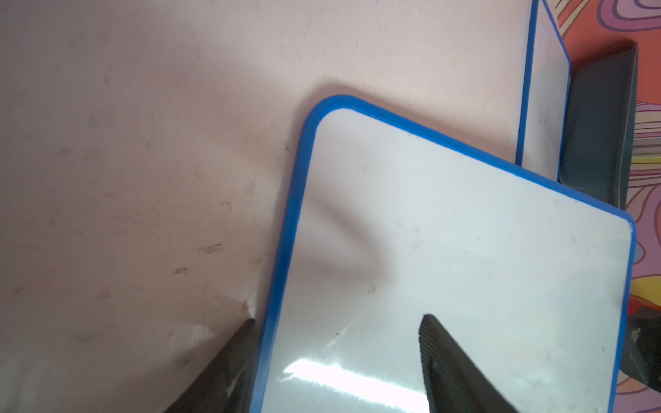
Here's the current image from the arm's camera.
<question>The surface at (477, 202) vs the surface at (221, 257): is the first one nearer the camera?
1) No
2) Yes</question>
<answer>1) No</answer>
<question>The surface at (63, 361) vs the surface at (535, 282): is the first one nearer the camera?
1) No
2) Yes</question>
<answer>2) Yes</answer>
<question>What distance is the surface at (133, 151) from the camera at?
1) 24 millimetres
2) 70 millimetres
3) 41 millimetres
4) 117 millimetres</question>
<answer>2) 70 millimetres</answer>
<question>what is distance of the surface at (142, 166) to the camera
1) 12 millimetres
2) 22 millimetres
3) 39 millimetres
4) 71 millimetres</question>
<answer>4) 71 millimetres</answer>
